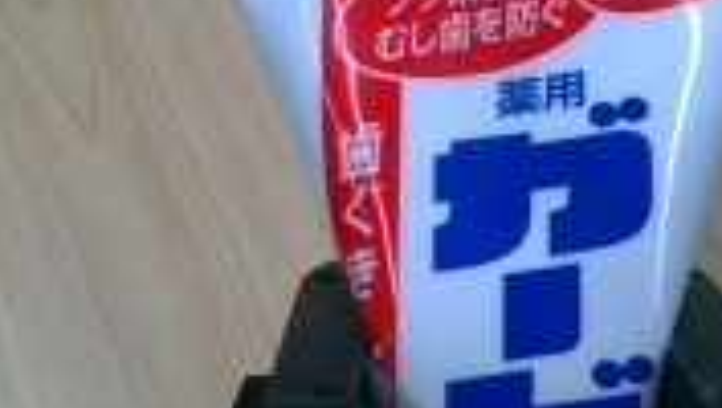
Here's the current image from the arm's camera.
1. From where this photo was taken, how far away is the tube at (524,242)? No need to be exact. Reply in plain English.
Around 3 in.
2. Work out how far the spot at (112,128) is from the camera's viewpoint. No need to be exact. Reply in plain English.
The spot at (112,128) sits about 9 in away.
3. Determine the distance from the tube at (524,242) to the spot at (157,30). No need to be exact. Reply in plain English.
The distance is about 8 in.
